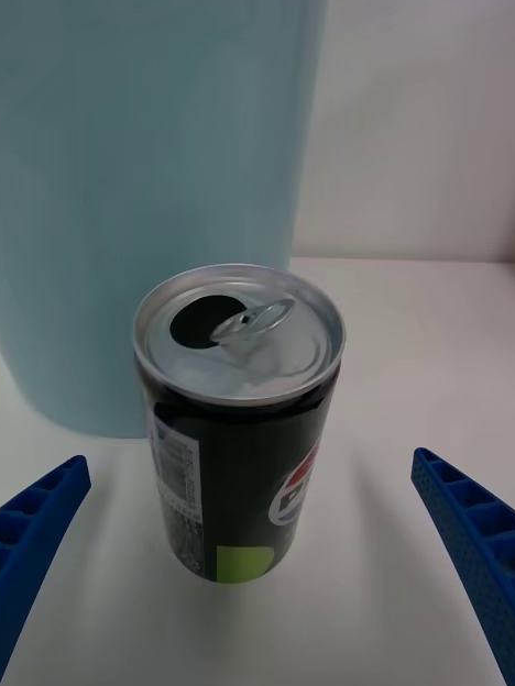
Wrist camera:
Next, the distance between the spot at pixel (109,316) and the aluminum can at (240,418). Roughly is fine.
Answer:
The distance is about 0.08 m.
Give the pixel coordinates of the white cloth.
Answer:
I don't see any white cloth in this image.
